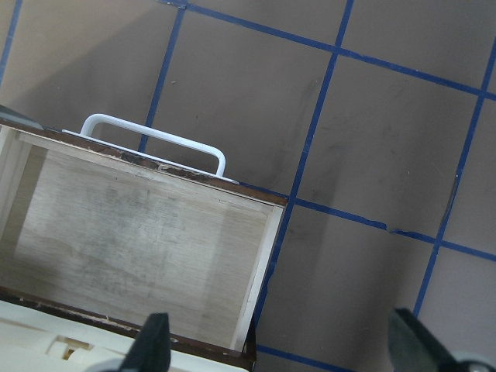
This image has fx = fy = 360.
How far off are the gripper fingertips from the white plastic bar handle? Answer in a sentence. Measured from the fingertips, the white plastic bar handle is 33.2 centimeters away.
